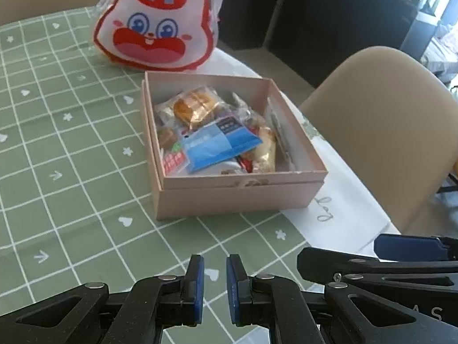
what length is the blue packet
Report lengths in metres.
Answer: ~0.085 m
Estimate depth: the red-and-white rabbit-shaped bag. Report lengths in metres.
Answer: ~0.475 m
